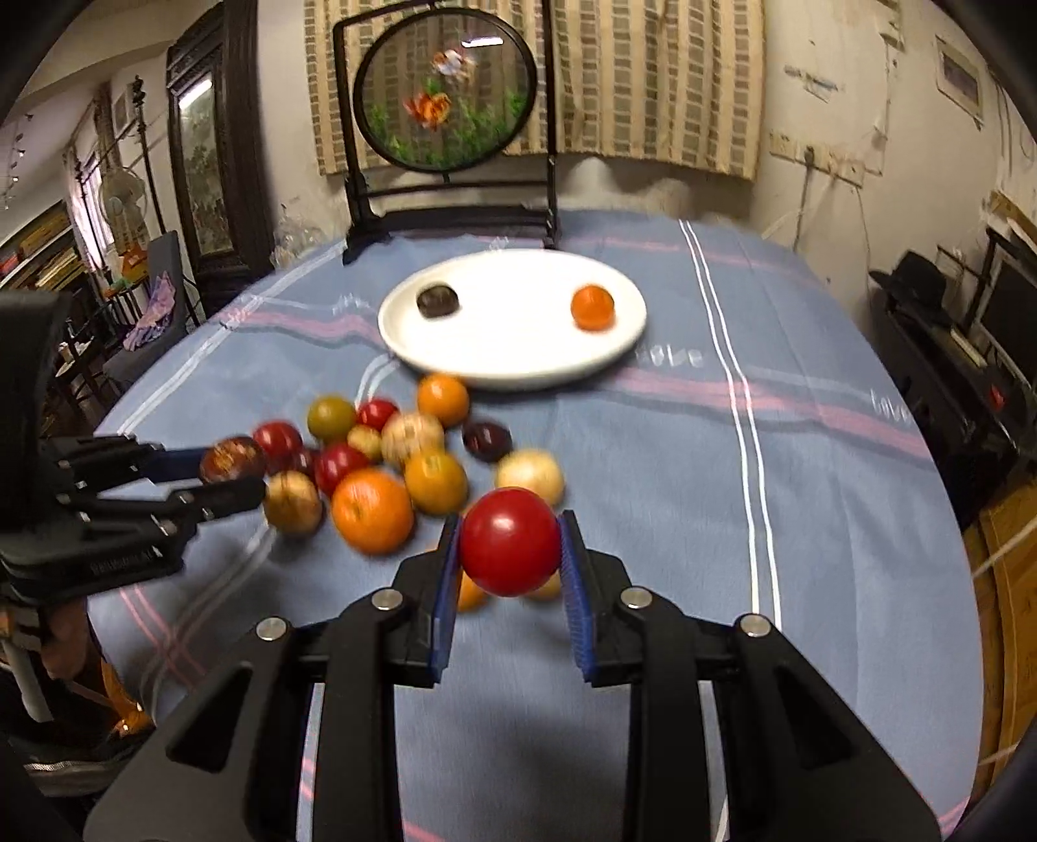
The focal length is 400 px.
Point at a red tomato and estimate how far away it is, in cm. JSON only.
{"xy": [511, 541], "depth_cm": 10.2}
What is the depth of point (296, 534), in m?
0.219
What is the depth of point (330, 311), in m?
0.450
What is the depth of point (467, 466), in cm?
26.5
